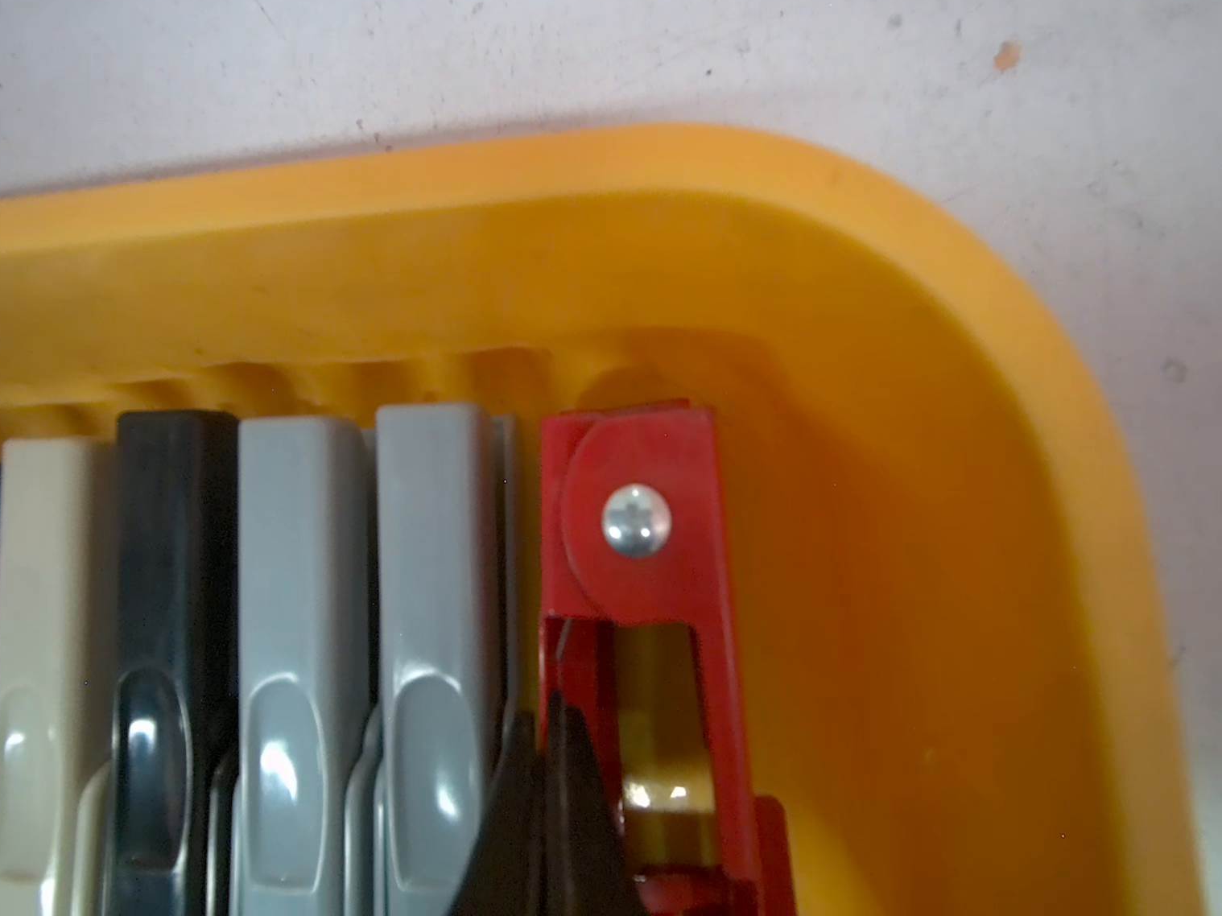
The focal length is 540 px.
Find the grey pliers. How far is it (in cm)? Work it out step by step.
Location: (434, 576)
Edge pixels: (381, 660), (500, 659)
Span in pixels = sqrt((500 - 381)^2 + (660 - 659)^2) = 119 px
Actual span ≈ 2.4 cm
Depth = focal length * actual span / span in pixels = 540 * 2.4 / 119 = 10.9 cm
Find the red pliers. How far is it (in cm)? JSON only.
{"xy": [642, 535], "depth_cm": 9.3}
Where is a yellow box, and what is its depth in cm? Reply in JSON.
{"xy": [559, 194], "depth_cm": 7.0}
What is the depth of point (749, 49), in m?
0.144
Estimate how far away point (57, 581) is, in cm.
11.7
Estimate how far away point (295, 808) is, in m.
0.108
